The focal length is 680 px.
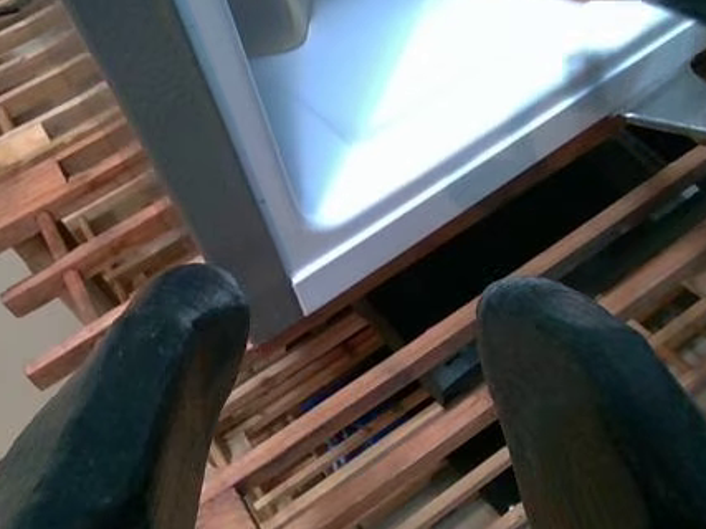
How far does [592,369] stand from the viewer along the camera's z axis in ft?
0.238

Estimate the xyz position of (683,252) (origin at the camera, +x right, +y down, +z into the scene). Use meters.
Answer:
(0.127, -0.005, 0.267)

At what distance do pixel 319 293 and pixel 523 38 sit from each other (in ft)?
0.473

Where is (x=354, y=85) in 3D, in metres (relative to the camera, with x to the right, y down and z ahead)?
(0.001, -0.079, 0.294)

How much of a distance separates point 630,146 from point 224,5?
0.685 ft

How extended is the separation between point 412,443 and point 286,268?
0.260 feet

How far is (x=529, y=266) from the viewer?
270 millimetres

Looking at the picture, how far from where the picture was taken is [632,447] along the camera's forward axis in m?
0.065

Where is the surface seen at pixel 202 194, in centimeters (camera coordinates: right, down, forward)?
(-4.4, -2.0, 19.2)

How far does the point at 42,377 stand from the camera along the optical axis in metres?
0.250

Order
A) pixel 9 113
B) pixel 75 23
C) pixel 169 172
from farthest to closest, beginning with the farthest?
pixel 9 113 → pixel 169 172 → pixel 75 23

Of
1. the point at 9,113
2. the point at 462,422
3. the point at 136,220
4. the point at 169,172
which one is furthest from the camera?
the point at 9,113

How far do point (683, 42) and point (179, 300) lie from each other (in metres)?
0.287

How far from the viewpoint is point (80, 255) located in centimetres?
29.2

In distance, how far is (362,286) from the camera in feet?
0.866

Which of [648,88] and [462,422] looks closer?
[462,422]

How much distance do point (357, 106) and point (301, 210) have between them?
64 millimetres

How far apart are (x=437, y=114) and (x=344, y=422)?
12.7cm

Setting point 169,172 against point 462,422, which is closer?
point 169,172

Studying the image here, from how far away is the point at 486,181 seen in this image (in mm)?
273

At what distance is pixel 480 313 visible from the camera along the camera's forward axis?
0.352 feet

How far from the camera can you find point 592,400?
7.1 centimetres
